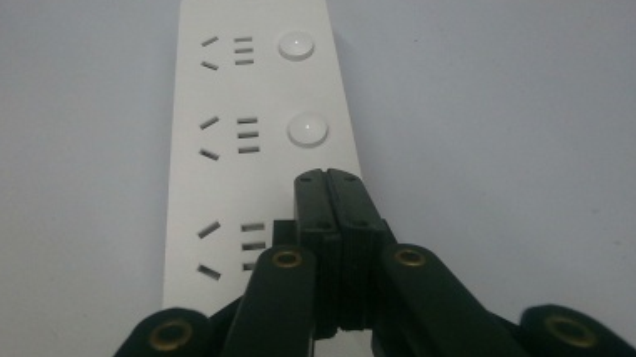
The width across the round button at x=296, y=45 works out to 0.6 inches.
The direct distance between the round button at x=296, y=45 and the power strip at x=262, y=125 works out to 1.6 inches.
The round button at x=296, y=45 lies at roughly 6.0 inches from the camera.
